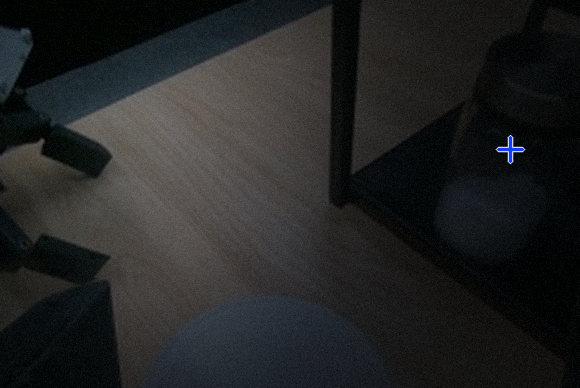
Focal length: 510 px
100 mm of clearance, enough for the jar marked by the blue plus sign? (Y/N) Y
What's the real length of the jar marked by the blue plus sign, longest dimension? I'd guess 110 mm.
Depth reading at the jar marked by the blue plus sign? Approximately 219 mm.
